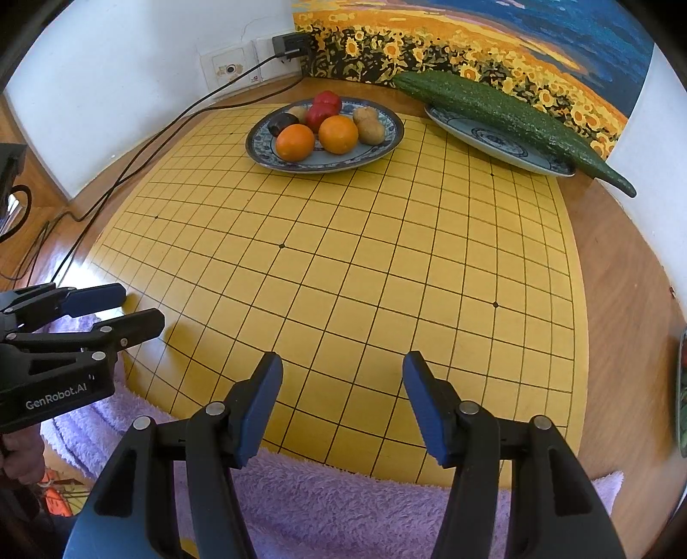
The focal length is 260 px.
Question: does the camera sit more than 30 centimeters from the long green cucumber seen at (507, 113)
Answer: No

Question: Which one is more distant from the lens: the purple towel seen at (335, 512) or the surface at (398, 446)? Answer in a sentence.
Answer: Measured from the camera, the farther of the purple towel seen at (335, 512) and the surface at (398, 446) is the surface at (398, 446).

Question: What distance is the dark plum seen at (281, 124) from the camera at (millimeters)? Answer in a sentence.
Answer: The camera sees the dark plum seen at (281, 124) at a depth of 204 millimeters.

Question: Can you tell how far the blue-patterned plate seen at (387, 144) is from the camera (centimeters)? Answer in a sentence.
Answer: The distance between the lens and the blue-patterned plate seen at (387, 144) is 20.5 centimeters.

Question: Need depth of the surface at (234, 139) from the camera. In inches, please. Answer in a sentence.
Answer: Looking through the camera, the surface at (234, 139) is about 9.6 inches away.

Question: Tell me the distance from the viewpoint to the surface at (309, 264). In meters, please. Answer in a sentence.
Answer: The surface at (309, 264) lies at roughly 0.161 meters from the camera.

